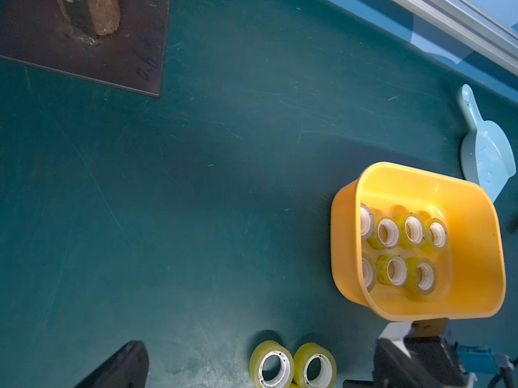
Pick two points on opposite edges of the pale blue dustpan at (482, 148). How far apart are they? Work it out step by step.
Actual size ≈ 19.5 cm
Edge pixels: (460, 89), (499, 193)
Apparent size = √((499 − 460)² + (193 − 89)²) = 111 px
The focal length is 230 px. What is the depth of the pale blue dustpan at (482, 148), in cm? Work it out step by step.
Distance = focal length × actual size / apparent size = 230 × 19.5 / 111 = 40.4 cm
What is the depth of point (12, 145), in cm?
20.5
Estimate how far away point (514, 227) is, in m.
0.435
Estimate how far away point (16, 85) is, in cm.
21.3
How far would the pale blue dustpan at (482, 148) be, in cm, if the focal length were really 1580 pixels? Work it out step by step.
Distance = focal length × actual size / apparent size = 1580 × 19.5 / 111 = 277.6 cm
